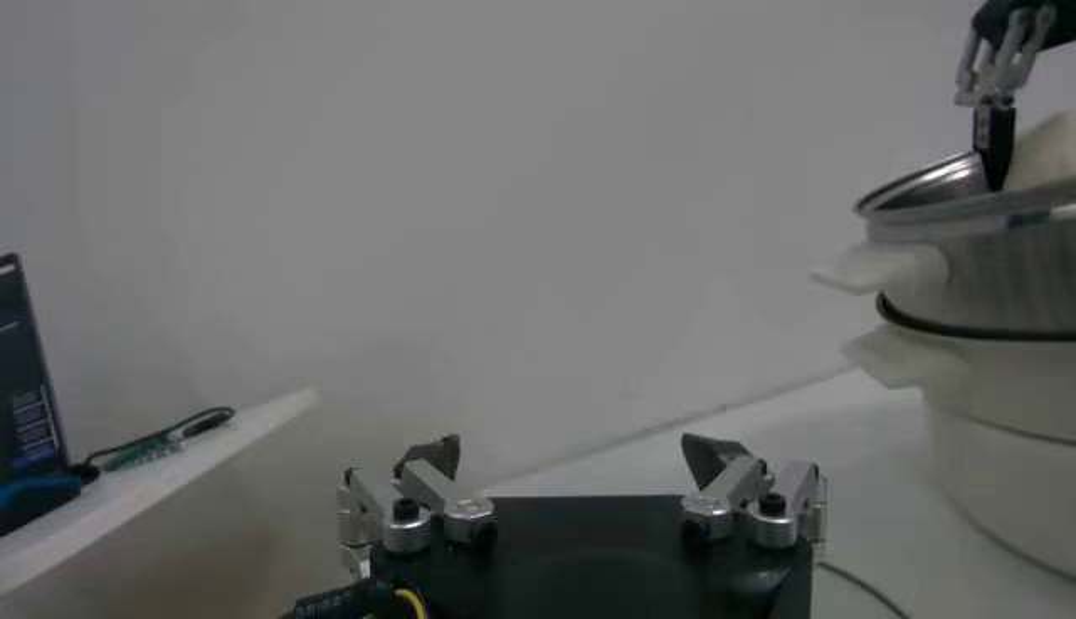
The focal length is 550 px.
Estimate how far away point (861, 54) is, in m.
0.602
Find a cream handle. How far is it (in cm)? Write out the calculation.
Pixel: (876, 264)
Edges: (817, 268), (947, 268)
Apparent span = 947 - 817 = 130 px
Real span: about 7.5 cm
Distance = focal length * real span / apparent span = 550 * 7.5 / 130 = 31.7 cm
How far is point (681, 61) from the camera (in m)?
0.619
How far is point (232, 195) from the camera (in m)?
0.694
